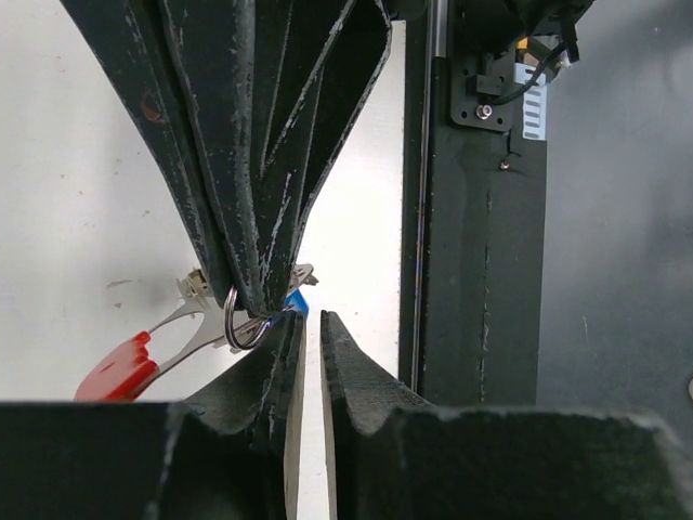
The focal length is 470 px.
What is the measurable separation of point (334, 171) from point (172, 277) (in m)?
0.159

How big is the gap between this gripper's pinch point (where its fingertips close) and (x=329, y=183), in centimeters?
26.6

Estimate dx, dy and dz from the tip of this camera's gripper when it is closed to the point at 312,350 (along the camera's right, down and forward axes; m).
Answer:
(-0.018, 0.056, 0.245)

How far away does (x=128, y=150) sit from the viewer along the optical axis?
13.49 inches

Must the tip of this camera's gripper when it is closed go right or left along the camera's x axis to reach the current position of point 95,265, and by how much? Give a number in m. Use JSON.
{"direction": "left", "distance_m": 0.174}

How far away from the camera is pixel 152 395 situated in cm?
35.0

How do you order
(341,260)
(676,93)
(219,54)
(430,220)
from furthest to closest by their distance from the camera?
(676,93) > (430,220) > (341,260) > (219,54)

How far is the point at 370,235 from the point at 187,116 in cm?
32.8

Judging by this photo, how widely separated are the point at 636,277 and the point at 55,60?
0.590m

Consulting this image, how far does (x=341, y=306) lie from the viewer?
1.326ft

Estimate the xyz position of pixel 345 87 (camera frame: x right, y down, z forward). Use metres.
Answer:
(0.000, -0.045, 0.122)

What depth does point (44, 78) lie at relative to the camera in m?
0.322

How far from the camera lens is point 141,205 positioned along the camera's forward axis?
346 millimetres

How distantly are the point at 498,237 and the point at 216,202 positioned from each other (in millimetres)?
406

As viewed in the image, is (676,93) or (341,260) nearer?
(341,260)

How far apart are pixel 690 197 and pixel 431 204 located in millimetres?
344

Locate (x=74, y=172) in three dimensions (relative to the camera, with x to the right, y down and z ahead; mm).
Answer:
(-198, -64, 329)

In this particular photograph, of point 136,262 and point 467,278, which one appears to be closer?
point 136,262

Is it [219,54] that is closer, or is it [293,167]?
[219,54]

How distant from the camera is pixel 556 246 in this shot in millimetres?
491

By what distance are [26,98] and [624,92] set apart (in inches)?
22.51

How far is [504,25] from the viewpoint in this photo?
0.413 metres

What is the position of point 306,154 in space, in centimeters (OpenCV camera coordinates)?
(-1.0, -2.7, 12.0)

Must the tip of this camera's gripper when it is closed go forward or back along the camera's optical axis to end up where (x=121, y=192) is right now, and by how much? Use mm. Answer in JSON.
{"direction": "forward", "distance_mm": 192}

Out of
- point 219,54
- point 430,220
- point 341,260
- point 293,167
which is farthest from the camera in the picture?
point 430,220

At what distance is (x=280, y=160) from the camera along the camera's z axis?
111 millimetres

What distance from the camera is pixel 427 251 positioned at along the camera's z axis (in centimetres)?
43.8
